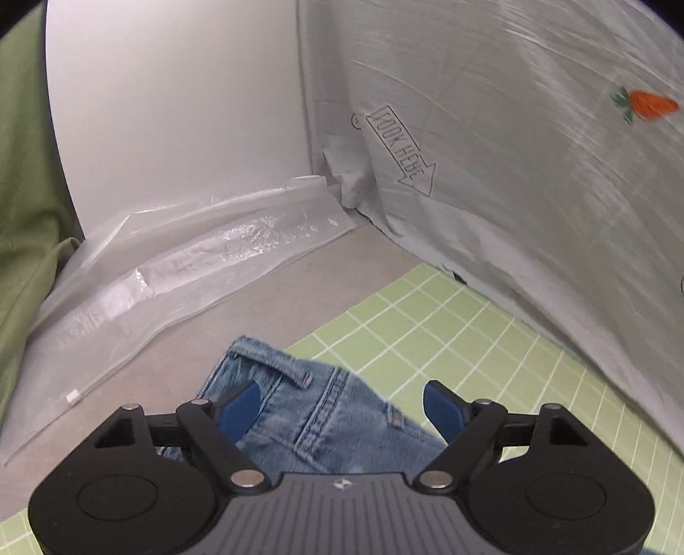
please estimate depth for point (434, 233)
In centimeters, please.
44

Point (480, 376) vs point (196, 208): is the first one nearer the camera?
yes

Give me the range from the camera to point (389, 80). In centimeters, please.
35

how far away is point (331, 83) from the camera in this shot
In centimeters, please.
41

